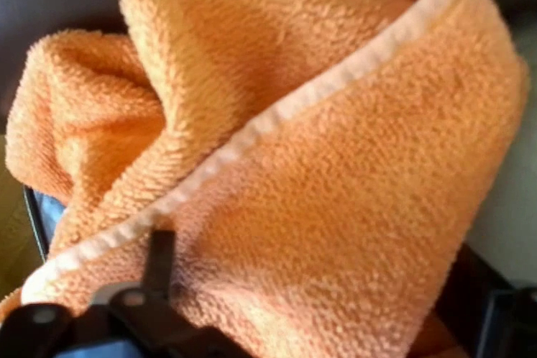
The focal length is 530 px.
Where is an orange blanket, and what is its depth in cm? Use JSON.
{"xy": [285, 126], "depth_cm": 15.4}
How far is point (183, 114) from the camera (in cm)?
15.4
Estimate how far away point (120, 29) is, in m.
0.191
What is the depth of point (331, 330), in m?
0.149
